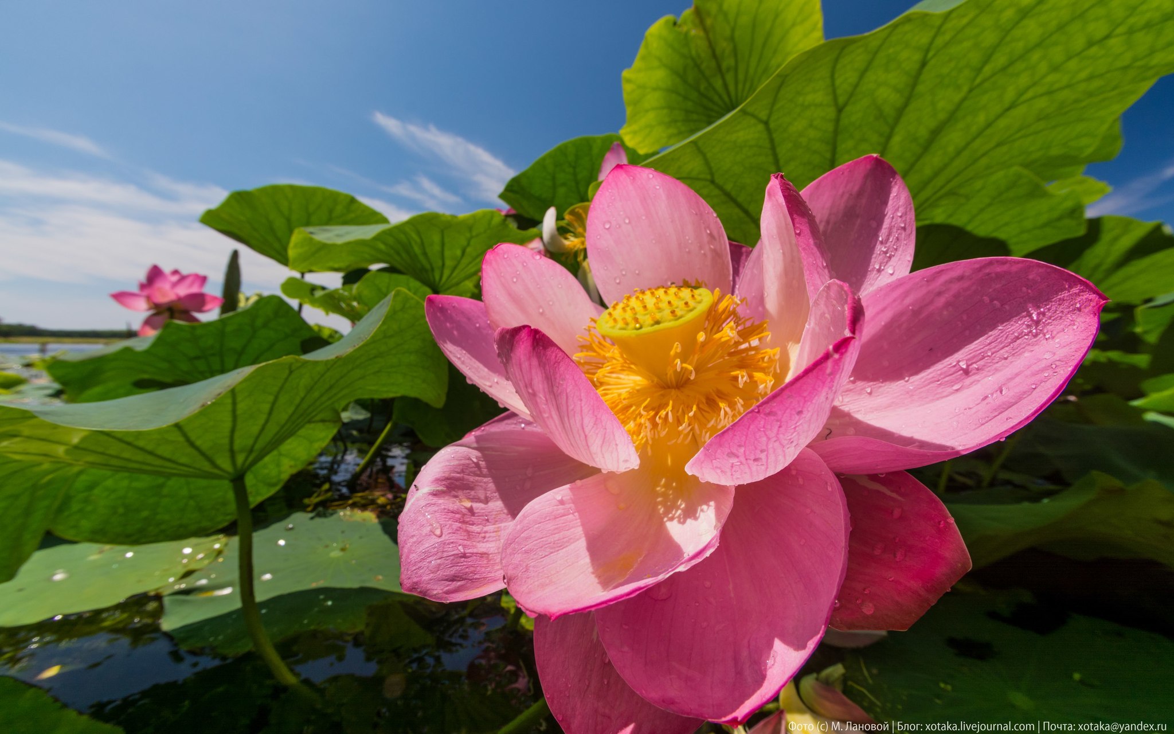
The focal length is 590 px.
Judging by the image, how wide do you think the yellow stamen is?
Options: 6.2 cm | 4.2 cm
6.2 cm
Can you measure the yellow stamen @ (x=676, y=367) to the pink petal with water droplet @ (x=959, y=360)?
Options: 13.6 cm | 8.5 cm | 35.1 cm | 21.9 cm
8.5 cm
Depth comparison between the pink petal with water droplet @ (x=959, y=360) and the yellow stamen: which is farther?
Options: the yellow stamen | the pink petal with water droplet
the yellow stamen
